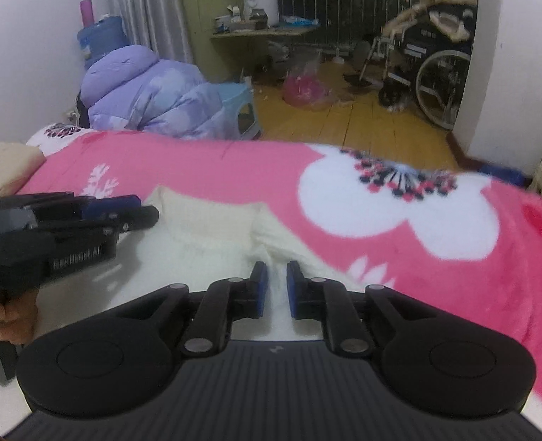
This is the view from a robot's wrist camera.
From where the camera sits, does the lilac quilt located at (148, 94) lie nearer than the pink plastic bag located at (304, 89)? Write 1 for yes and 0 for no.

1

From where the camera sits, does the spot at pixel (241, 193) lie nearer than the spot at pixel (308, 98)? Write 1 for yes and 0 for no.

1

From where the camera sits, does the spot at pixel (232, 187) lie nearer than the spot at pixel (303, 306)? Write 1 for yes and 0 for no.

0

